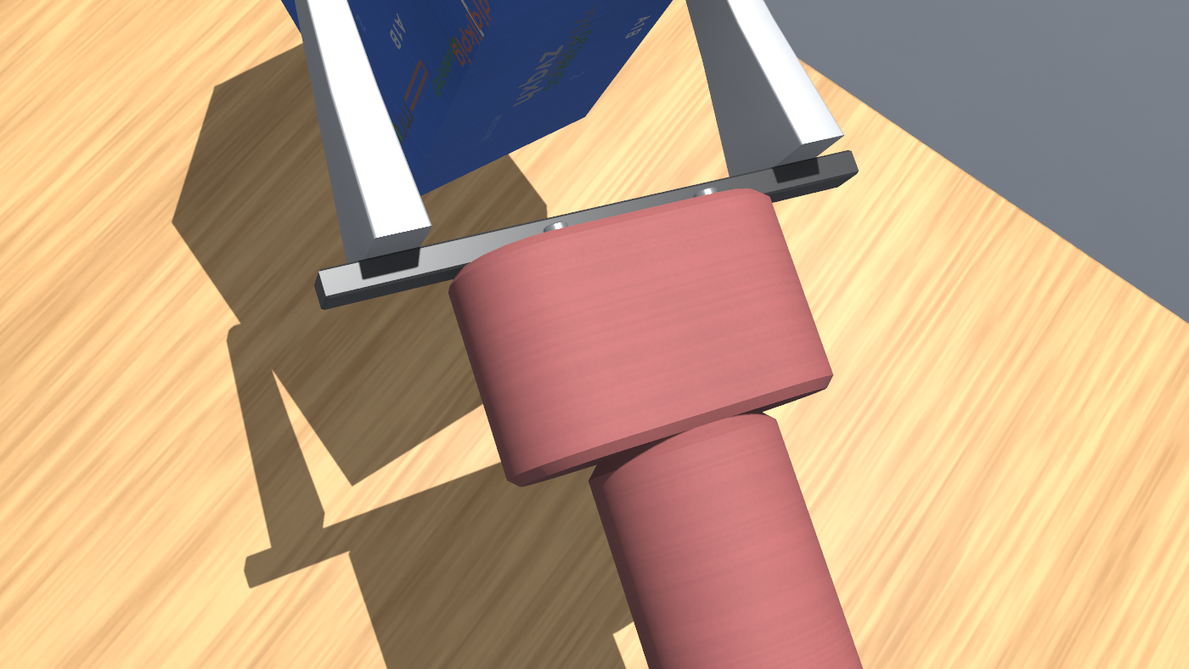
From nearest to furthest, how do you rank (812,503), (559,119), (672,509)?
1. (672,509)
2. (559,119)
3. (812,503)

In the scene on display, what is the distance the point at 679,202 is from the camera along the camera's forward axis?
23.7 cm

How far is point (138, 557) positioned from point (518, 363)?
17.1 centimetres

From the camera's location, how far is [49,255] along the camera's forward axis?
362 mm

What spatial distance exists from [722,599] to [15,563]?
219 mm

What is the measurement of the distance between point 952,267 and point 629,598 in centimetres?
21.0

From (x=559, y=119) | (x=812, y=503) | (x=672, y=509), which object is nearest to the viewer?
(x=672, y=509)

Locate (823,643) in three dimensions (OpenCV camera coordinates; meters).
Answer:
(0.043, 0.059, 0.222)

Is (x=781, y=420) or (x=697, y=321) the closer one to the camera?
(x=697, y=321)

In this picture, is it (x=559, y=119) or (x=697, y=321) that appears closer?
(x=697, y=321)

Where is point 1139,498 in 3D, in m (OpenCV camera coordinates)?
(0.174, 0.052, 0.375)

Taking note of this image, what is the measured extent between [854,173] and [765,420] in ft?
0.227

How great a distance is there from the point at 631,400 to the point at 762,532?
0.035m

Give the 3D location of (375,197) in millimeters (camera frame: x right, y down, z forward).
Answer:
(-41, -26, 220)

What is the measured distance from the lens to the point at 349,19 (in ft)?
0.770

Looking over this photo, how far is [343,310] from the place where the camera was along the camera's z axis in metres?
0.367

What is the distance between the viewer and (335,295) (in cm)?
22.4

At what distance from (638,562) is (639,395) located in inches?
1.31

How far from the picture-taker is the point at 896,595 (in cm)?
35.6

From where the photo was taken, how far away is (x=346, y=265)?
22.6 centimetres

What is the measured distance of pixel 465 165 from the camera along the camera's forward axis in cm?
32.4

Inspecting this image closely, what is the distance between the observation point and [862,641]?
13.80 inches
